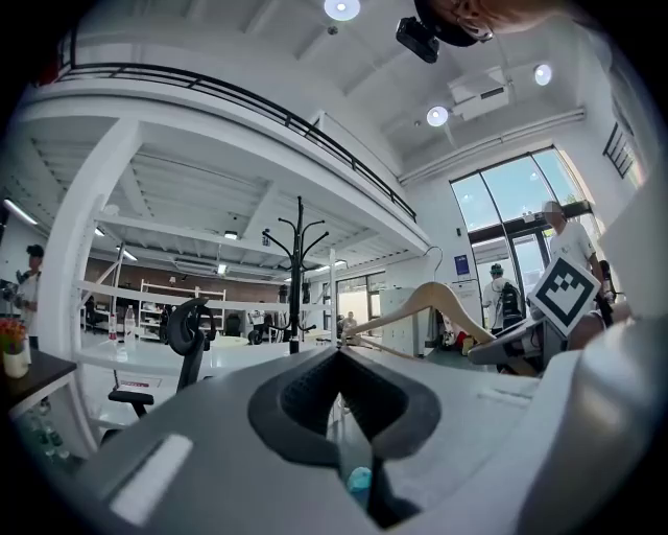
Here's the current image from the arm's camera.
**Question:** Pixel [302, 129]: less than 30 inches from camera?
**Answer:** Nope.

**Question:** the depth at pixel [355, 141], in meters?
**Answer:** 3.003 meters.

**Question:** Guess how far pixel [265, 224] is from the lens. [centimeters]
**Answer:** 261.3 centimeters.

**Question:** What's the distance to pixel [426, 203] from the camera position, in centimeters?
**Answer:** 375.6 centimeters.

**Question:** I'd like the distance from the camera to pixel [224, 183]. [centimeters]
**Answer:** 158.7 centimeters.

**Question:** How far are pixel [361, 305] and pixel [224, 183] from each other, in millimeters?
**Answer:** 4917 millimeters.

